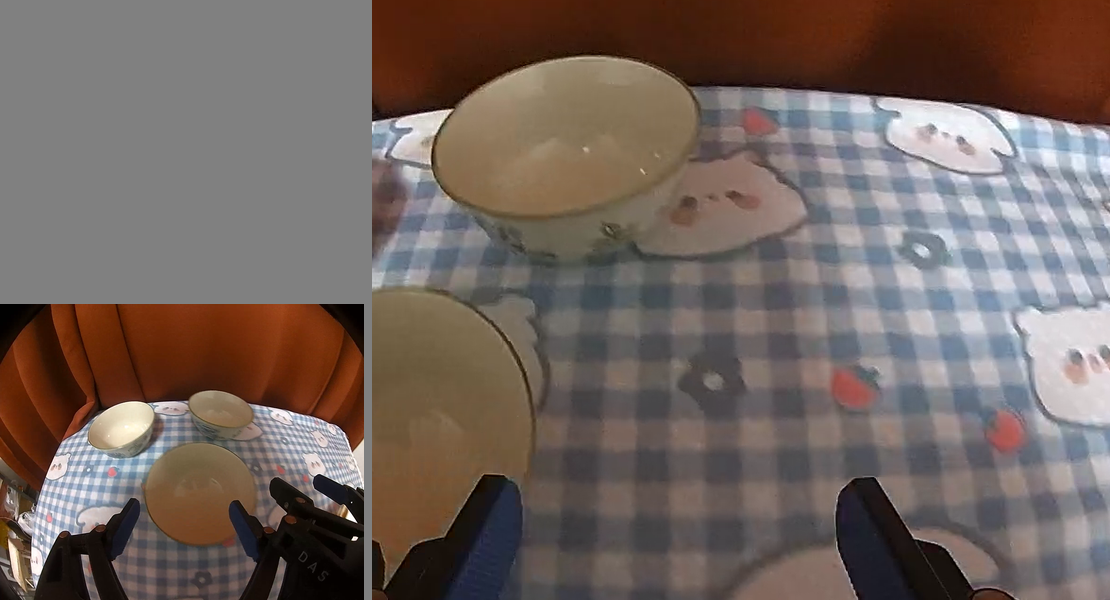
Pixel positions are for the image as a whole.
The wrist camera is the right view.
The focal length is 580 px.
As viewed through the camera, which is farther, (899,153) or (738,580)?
(899,153)

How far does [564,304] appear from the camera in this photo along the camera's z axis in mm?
274

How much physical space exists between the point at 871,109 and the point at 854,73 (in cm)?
3.2

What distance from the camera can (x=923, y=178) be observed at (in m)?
0.352

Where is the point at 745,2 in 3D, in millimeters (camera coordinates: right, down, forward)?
(7, -187, 333)

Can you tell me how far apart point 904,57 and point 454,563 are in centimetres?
39.5

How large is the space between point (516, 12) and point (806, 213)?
222mm

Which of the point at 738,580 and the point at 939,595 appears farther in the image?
the point at 738,580

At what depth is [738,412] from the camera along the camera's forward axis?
0.811 ft

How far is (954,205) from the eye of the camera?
0.339m

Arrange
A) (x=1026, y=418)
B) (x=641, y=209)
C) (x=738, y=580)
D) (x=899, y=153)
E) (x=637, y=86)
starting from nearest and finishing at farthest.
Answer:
(x=738, y=580) → (x=641, y=209) → (x=1026, y=418) → (x=637, y=86) → (x=899, y=153)

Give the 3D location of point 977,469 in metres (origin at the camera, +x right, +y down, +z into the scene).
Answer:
(0.108, 0.074, 0.239)

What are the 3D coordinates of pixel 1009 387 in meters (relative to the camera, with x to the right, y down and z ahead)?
(0.135, 0.041, 0.266)

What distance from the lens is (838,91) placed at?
396mm

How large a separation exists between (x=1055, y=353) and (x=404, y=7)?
439 millimetres

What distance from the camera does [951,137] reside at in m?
0.379

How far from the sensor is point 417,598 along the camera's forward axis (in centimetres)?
6.7

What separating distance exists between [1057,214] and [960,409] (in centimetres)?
17.9

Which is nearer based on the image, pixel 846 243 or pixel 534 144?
pixel 534 144

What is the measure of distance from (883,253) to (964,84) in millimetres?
178

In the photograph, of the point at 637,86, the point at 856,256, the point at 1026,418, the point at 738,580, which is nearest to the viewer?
the point at 738,580

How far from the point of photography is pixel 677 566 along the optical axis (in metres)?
0.205

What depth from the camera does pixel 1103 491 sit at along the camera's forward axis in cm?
23.4
